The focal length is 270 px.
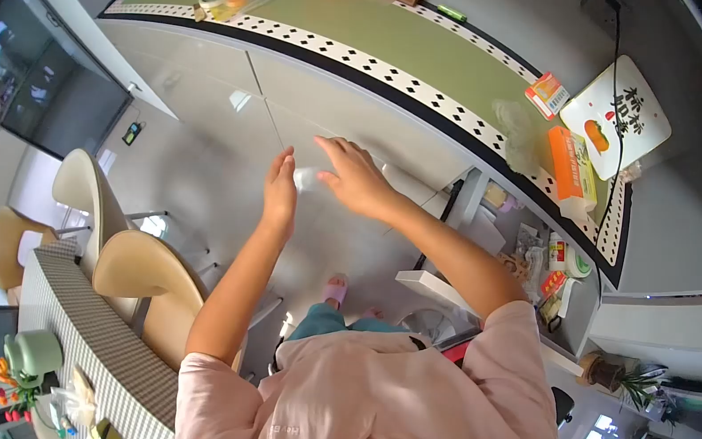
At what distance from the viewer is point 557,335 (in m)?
0.452

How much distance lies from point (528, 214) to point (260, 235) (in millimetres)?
557

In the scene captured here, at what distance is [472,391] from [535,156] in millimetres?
370

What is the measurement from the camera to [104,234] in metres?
0.514

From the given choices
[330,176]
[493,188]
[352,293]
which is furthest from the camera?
[352,293]

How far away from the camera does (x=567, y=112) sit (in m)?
0.392

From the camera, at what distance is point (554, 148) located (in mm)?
380

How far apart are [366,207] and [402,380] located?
0.213m

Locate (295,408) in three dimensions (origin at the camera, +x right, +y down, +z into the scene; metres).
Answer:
(-0.054, 0.185, 0.218)

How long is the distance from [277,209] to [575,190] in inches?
18.93

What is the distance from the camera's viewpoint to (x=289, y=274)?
1.396 m

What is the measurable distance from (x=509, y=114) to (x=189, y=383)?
0.592m

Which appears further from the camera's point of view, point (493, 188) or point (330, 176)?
point (493, 188)

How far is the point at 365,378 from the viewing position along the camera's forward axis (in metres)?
0.293

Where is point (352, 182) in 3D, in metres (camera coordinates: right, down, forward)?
(0.002, -0.048, 0.348)

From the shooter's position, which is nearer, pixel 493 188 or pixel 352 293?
pixel 493 188

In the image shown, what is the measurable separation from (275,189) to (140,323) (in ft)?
2.972

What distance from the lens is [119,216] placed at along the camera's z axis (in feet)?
2.056

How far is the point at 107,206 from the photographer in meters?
0.549

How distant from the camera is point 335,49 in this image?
402 millimetres

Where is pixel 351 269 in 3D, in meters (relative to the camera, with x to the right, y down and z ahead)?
(0.001, 0.259, 1.410)

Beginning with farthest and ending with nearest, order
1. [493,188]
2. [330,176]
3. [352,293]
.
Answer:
1. [352,293]
2. [493,188]
3. [330,176]
